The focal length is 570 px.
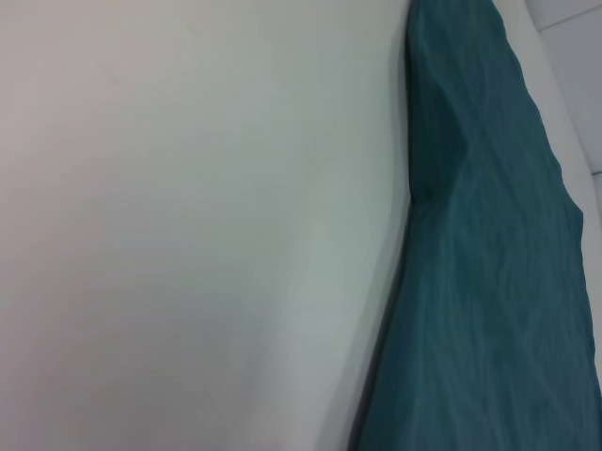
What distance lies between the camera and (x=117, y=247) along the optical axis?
146 millimetres

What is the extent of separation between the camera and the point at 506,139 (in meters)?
0.574

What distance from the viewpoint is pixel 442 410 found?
0.273 m

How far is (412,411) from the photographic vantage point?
0.231 m

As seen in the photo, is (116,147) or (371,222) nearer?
(116,147)

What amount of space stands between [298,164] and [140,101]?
8.1 centimetres

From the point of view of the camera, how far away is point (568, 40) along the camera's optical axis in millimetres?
986

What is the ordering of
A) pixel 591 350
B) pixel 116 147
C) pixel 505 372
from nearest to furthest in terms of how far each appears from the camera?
pixel 116 147 → pixel 505 372 → pixel 591 350

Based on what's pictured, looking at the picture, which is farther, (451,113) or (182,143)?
(451,113)

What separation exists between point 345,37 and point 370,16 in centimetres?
4.8

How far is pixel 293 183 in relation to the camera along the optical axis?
224 mm

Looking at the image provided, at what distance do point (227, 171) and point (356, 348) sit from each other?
0.094m

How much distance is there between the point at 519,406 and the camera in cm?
39.9

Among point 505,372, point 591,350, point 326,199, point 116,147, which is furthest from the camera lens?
point 591,350

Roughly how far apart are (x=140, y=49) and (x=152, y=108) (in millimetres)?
18

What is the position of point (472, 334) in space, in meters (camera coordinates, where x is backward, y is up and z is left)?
(-0.349, -0.063, -0.107)

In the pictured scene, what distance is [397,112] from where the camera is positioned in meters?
0.341

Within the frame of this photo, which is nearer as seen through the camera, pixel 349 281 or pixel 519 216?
pixel 349 281

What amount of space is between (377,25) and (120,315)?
26.6cm

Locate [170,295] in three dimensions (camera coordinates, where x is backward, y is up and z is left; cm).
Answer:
(-15.7, -1.8, 3.4)

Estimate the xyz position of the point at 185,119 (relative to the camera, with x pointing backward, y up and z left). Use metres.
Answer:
(-0.179, 0.034, 0.034)

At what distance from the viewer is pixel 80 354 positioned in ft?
0.428
